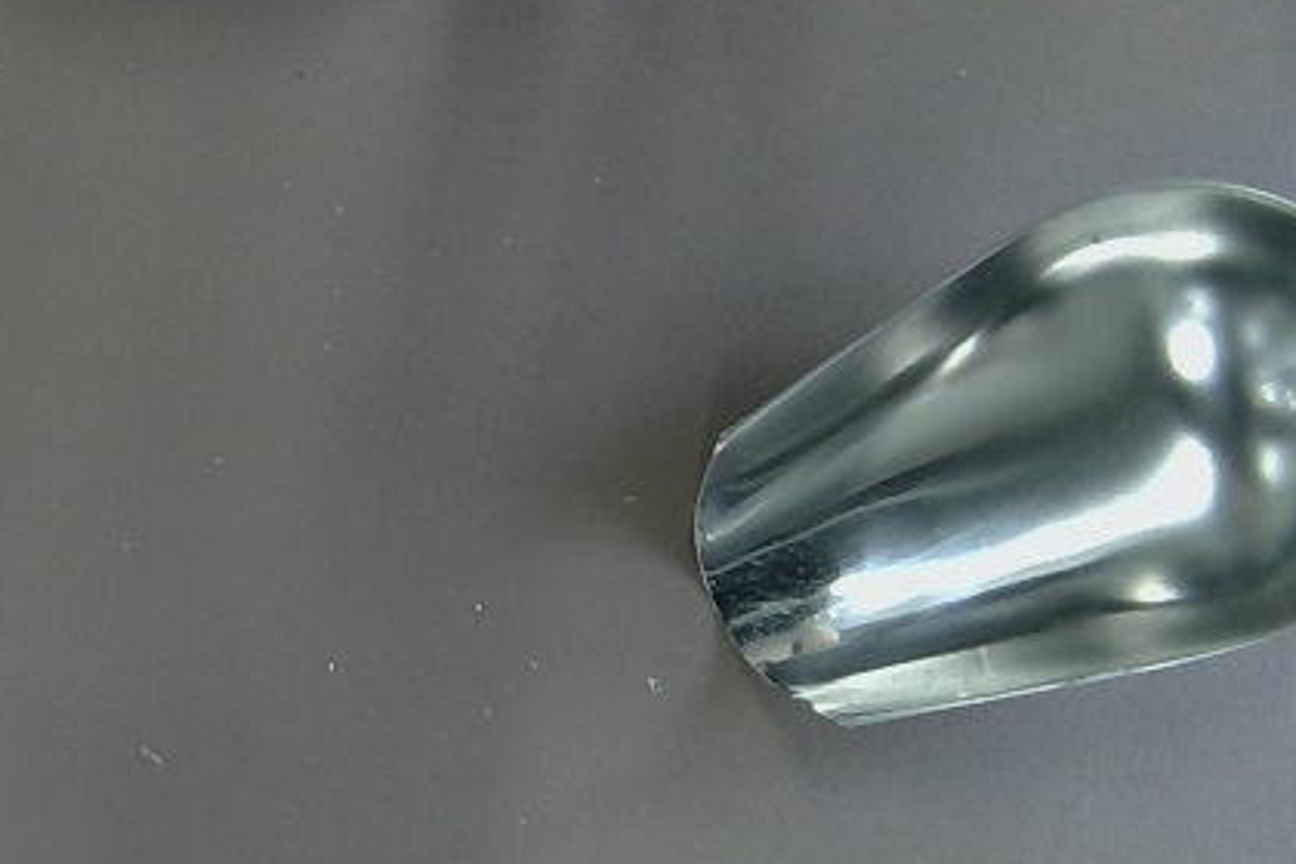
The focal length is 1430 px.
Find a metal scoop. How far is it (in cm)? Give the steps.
Location: (1078, 458)
Opposite edges: (1043, 222), (1129, 673)
Apparent span = √((1129 - 1043)² + (673 - 222)²) = 459 px
Physical span ≈ 9.8 cm
Distance = focal length × physical span / apparent span = 1430 × 9.8 / 459 = 30.5 cm
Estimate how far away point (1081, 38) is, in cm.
33.9
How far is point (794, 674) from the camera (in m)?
0.321
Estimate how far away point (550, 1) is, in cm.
34.7
